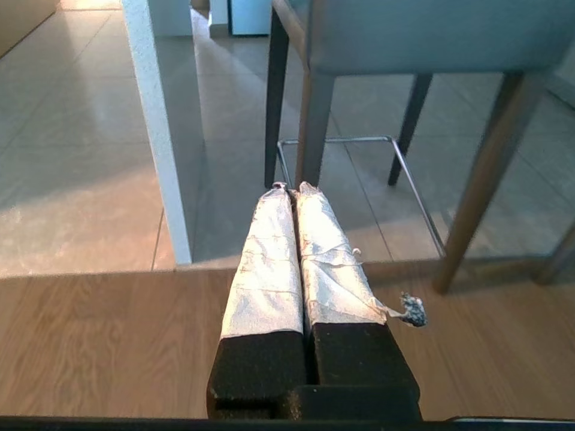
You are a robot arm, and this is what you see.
<question>Let me know the depth of the surface at <229, 234>.</question>
<answer>40.2 inches</answer>
<question>I need to know if the surface at <125, 401> is closer than 20 inches to the camera. Yes or no?</question>
<answer>no</answer>
<question>the depth at the surface at <94, 209>?</question>
<answer>41.7 inches</answer>
<question>The surface at <445, 89> and the surface at <211, 127>: which is further from the camera?</question>
<answer>the surface at <445, 89></answer>
<question>The surface at <551, 51>: more than 50 inches from the lens or not? Yes or no?</question>
<answer>no</answer>
